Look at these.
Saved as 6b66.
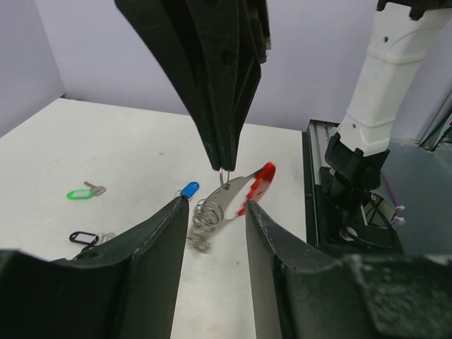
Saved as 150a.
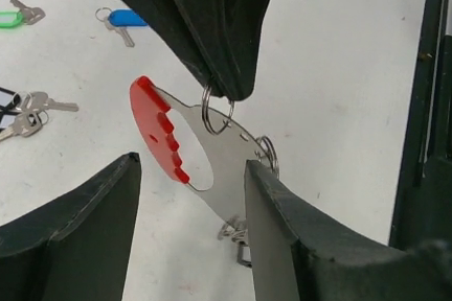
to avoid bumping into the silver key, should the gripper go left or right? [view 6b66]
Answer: right
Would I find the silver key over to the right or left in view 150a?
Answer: left
